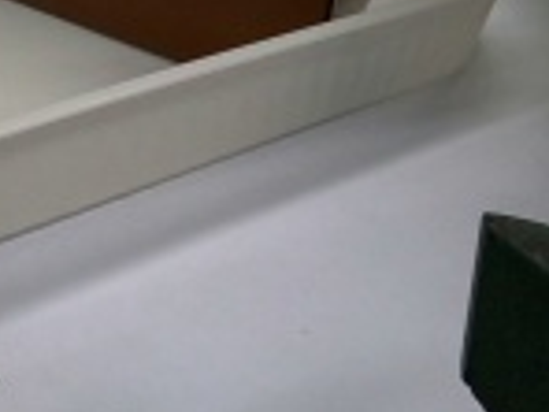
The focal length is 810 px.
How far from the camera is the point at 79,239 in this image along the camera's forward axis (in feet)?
0.655

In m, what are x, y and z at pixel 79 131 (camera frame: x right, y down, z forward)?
(-0.045, -0.017, 0.183)

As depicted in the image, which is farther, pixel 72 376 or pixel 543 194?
pixel 543 194

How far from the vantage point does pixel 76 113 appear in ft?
0.582

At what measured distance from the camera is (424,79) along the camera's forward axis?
0.871 feet

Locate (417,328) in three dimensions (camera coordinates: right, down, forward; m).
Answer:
(0.033, 0.030, 0.200)

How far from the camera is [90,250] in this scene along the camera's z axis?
198 millimetres

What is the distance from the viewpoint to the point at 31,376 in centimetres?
17.0

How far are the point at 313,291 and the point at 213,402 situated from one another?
4.2cm

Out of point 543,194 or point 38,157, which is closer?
point 38,157

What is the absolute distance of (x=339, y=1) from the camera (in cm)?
23.0

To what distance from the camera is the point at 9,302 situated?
0.183 meters

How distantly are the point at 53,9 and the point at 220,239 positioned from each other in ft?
0.347

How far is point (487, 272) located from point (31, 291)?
0.390ft

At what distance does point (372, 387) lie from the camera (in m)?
0.186

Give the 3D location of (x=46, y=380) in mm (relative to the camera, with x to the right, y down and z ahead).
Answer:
(-50, 38, 170)

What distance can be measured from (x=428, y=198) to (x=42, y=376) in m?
0.118

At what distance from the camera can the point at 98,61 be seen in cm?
24.8

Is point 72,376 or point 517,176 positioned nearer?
point 72,376

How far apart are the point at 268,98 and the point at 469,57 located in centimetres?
8.6

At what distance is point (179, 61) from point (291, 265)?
8.2 centimetres
